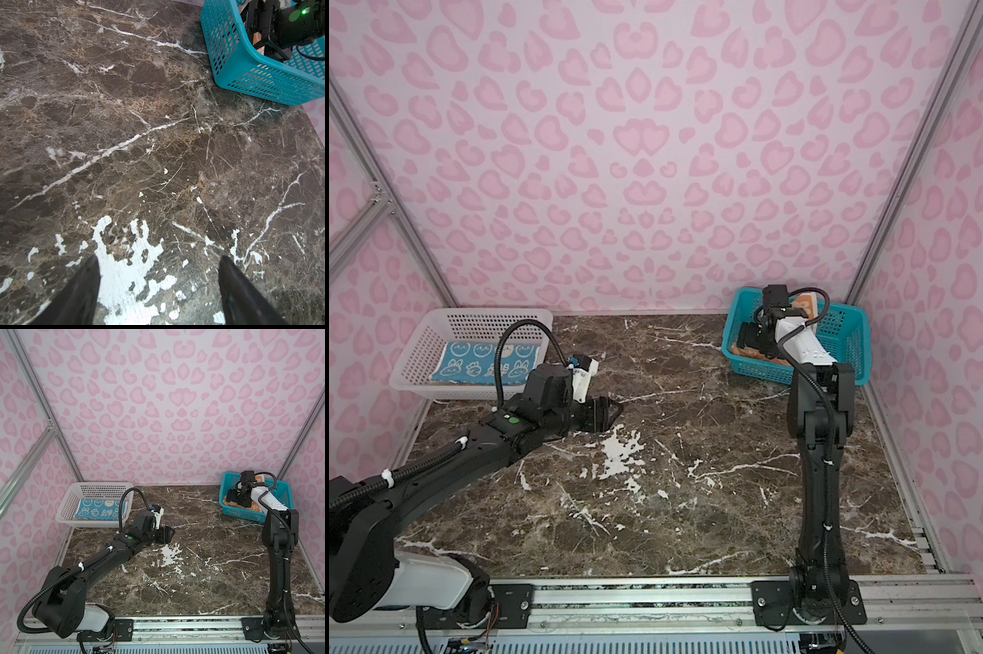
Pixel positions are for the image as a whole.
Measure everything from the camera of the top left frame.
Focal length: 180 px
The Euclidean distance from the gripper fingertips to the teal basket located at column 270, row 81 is 39.8 centimeters.
